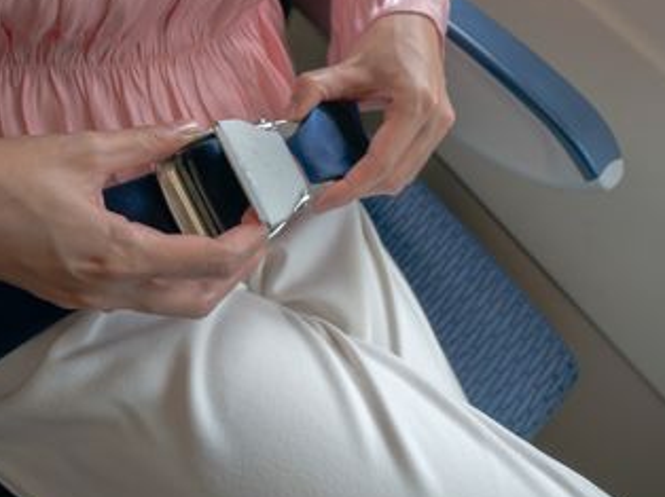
[INFO] the metal seat belt buckle at pixel column 250, row 174 distance from lens (millimetres): 527
[INFO] the armrest at pixel column 507, row 102 distance to camera (millimetres): 692
[INFO] the seat belt at pixel column 13, row 314 camera depth (millimetres): 555
[INFO] camera-nearest of pixel column 659, row 34 and pixel column 272, row 178: pixel column 272, row 178
[INFO] pixel column 604, row 20 depth estimate (millimetres): 825
[INFO] est. distance the armrest at pixel column 507, row 102 to pixel column 136, row 246 (millimetres): 278
[INFO] pixel column 136, row 246 z distance from camera (millimetres): 504
